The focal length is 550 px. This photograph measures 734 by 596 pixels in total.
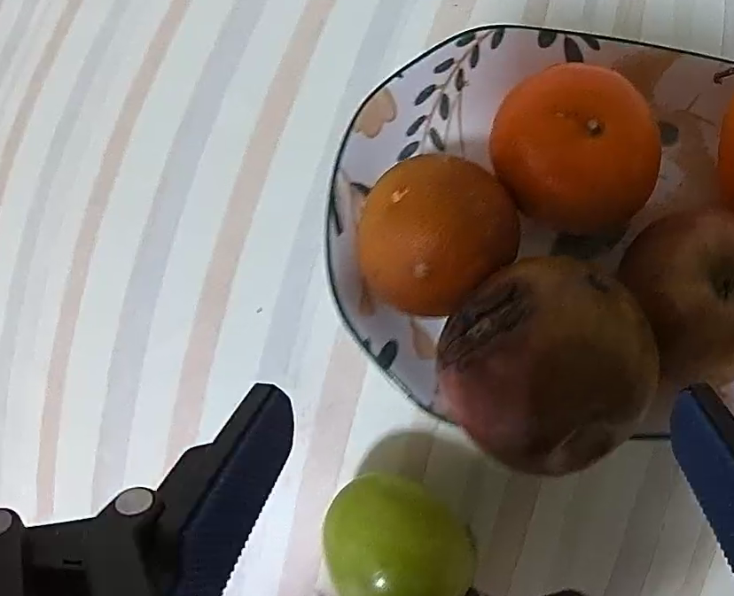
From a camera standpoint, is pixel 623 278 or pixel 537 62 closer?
pixel 623 278

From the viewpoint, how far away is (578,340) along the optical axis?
0.431ft

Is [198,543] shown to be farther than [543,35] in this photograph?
No

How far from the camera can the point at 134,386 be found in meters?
0.235

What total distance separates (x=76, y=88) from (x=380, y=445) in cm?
23.7

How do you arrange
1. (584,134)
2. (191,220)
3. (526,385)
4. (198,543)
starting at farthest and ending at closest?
1. (191,220)
2. (584,134)
3. (526,385)
4. (198,543)

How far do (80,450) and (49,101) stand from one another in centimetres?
18.2

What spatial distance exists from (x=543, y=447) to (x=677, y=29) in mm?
209

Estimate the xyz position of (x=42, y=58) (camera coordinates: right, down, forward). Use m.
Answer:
(-0.199, -0.129, 0.256)

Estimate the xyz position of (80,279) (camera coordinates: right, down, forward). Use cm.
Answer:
(-14.3, -0.5, 24.2)

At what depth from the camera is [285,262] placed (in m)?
0.227

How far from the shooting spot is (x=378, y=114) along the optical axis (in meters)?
0.199

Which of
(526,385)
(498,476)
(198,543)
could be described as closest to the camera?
(198,543)

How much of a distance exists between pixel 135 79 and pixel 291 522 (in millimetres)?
221

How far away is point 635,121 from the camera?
0.157 metres

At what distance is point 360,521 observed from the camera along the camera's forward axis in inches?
6.95

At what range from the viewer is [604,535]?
0.665 ft

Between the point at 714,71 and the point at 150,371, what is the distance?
281mm

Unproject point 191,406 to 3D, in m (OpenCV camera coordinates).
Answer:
(-0.079, 0.048, 0.231)

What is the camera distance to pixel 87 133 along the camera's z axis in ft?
0.809

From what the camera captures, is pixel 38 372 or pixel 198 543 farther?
pixel 38 372

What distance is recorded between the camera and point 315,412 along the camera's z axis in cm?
22.3

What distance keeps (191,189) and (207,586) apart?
0.622ft
